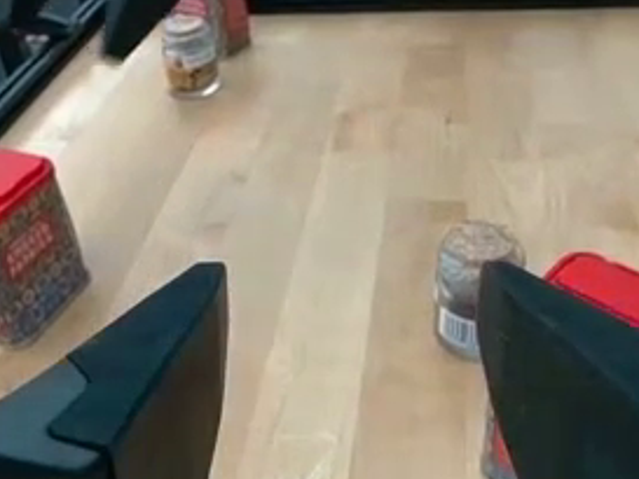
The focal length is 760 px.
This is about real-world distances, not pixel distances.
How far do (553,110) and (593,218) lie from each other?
119 millimetres

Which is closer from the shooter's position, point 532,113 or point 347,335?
point 347,335

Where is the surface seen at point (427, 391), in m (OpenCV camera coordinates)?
(0.048, 0.068, 0.353)

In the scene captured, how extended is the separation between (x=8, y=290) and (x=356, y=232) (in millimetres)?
193

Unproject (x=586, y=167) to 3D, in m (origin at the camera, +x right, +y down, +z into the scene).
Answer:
(0.165, -0.046, 0.477)

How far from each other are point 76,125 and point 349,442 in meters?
0.353

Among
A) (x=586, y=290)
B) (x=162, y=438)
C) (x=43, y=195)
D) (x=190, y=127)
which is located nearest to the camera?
(x=162, y=438)

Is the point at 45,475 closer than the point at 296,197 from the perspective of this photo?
Yes

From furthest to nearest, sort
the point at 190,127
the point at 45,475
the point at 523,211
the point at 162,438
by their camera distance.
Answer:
the point at 190,127
the point at 523,211
the point at 162,438
the point at 45,475

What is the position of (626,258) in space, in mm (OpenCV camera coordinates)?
(161, 9, 411)

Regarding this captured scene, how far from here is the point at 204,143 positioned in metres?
0.532

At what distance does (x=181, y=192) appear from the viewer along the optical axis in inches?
19.22

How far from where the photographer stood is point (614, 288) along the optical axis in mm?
281

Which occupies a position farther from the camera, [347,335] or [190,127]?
[190,127]

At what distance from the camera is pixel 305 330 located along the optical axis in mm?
388

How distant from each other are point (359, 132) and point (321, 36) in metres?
0.167

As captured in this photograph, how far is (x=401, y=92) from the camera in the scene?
566 mm

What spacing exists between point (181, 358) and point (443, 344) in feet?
0.998

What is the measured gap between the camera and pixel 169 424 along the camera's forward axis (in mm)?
74

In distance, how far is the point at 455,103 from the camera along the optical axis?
548 millimetres

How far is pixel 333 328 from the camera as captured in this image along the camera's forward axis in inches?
15.22

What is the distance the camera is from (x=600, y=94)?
0.540m

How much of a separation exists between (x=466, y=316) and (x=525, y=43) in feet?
1.113
